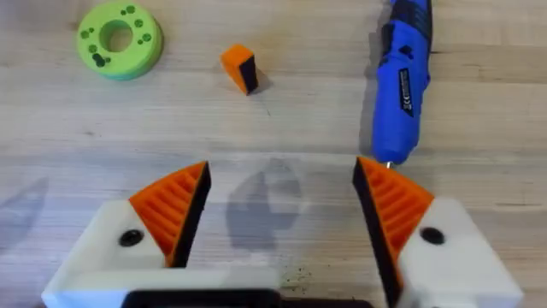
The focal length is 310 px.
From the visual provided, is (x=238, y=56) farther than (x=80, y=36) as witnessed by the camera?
No

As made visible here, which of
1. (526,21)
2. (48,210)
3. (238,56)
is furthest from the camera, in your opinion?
(526,21)

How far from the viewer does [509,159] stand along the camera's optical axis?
1.164ft

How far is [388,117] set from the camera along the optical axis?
1.046 ft

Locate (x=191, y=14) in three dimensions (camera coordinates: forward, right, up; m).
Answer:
(0.370, -0.102, 0.159)

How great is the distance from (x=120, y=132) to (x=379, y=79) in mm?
293

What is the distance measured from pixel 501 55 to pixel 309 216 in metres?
0.295

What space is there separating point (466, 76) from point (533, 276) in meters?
0.233

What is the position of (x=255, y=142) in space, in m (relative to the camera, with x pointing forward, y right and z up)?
(0.355, -0.024, 0.008)

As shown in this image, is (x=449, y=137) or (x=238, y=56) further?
(x=449, y=137)

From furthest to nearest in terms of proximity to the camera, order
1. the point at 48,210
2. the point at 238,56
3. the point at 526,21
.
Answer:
the point at 526,21
the point at 48,210
the point at 238,56

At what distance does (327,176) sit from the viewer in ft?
1.152

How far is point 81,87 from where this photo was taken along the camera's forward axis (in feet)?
1.178

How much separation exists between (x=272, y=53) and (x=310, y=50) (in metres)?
0.045

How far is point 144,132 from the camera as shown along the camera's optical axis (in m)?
0.354

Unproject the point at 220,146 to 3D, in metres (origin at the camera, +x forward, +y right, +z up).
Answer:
(0.353, -0.064, 0.003)

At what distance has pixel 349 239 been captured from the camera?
344 millimetres

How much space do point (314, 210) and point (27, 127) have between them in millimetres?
336

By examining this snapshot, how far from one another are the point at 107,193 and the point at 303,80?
25.5 centimetres

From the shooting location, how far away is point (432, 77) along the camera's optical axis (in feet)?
1.194

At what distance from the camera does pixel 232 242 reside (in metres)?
0.343

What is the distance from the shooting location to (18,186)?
13.63 inches
